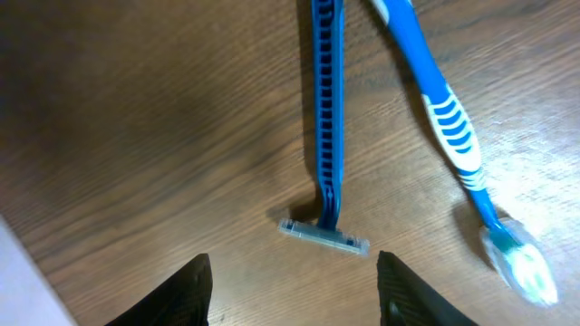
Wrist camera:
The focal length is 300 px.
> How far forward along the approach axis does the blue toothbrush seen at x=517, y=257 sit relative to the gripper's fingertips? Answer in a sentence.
Depth-wise, along the approach, the blue toothbrush seen at x=517, y=257 lies in front of the fingers by 26 mm.
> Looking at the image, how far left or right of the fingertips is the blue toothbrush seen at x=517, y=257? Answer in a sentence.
The left/right gap between the gripper fingers and the blue toothbrush seen at x=517, y=257 measures 99 mm to the right.
